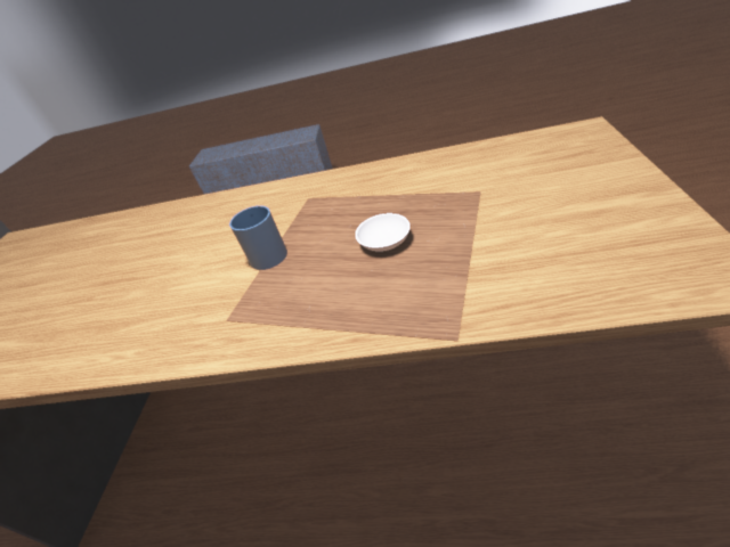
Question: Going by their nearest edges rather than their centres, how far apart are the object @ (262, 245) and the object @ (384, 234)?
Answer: 14.5 centimetres.

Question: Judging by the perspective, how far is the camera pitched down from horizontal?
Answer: 40°.

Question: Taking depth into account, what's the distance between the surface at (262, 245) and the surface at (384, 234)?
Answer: 22.8 centimetres.

